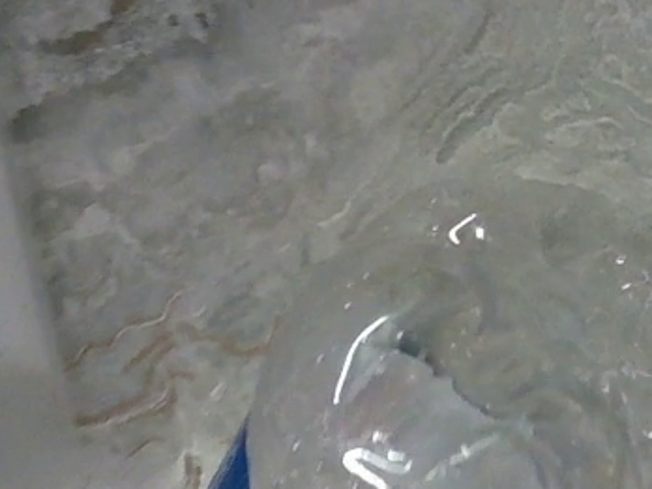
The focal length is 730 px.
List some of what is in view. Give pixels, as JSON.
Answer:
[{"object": "clear blue-labelled bottle", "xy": [473, 459]}]

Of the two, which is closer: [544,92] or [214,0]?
[544,92]

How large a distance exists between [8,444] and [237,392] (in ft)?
0.316

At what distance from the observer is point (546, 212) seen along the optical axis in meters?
0.123

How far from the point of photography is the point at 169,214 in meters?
0.161

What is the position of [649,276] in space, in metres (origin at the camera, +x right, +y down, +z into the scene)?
(0.054, 0.005, 0.119)

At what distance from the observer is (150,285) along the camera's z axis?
17.1cm

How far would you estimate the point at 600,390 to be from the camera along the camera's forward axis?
0.130m

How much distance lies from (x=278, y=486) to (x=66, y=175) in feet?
0.325

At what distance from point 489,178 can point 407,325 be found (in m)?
0.033

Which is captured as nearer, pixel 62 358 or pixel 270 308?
pixel 270 308

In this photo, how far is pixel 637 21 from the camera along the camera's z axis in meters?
0.107

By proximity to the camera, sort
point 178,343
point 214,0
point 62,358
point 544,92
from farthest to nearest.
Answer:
point 62,358 > point 178,343 > point 214,0 > point 544,92

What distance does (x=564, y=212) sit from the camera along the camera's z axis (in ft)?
0.399

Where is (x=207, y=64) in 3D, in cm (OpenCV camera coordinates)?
(-2.3, -3.4, 14.3)

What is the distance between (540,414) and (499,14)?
73mm

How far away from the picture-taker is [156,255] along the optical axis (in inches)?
6.57

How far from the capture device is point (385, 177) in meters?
0.135
